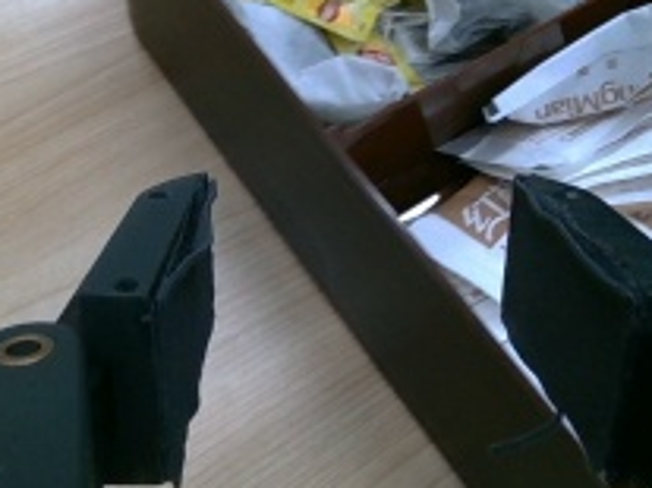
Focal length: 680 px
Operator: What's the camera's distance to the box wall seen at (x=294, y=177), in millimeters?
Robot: approx. 170 mm
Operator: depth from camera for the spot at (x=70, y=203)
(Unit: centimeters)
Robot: approx. 19.6 cm
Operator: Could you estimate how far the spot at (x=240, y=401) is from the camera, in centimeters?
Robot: approx. 18.3 cm
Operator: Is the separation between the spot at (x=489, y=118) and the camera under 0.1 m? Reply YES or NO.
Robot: NO
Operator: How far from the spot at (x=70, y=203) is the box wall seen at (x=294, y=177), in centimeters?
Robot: approx. 7.2 cm
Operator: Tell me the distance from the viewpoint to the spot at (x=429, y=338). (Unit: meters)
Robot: approx. 0.153 m
